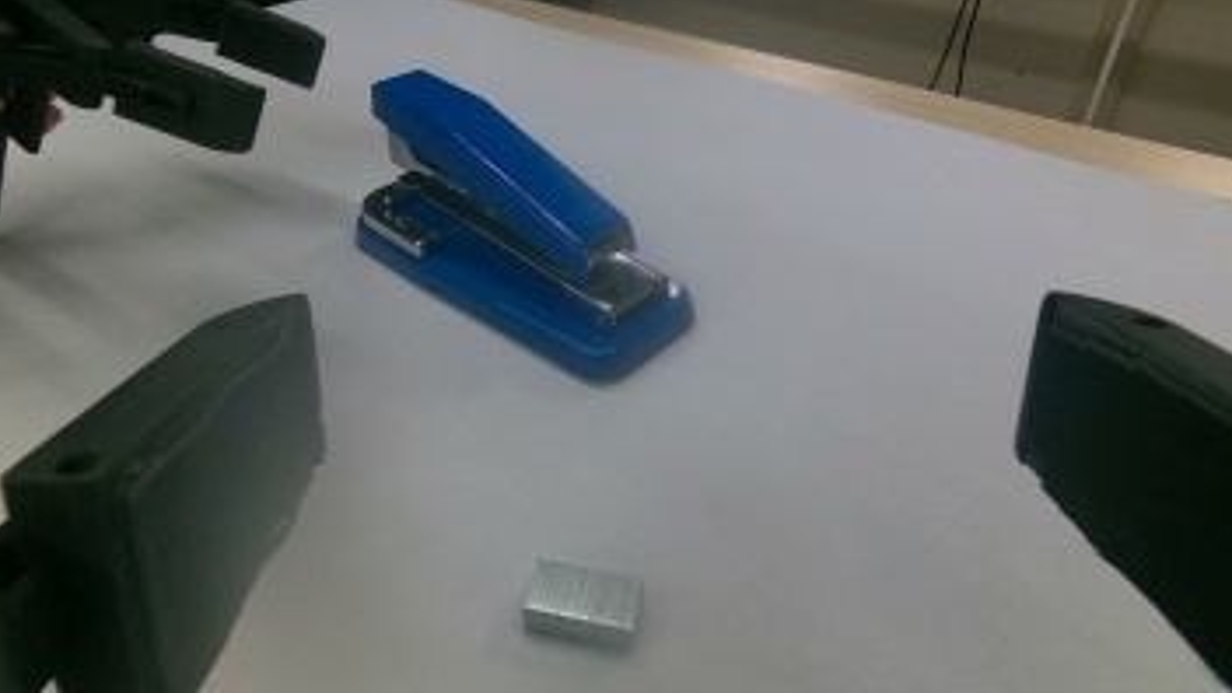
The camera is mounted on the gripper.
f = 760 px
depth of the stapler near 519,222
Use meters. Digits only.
0.241

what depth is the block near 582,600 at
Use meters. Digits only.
0.162

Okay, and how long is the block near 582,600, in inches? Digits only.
1.0

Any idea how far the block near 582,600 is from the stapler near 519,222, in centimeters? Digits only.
11.9

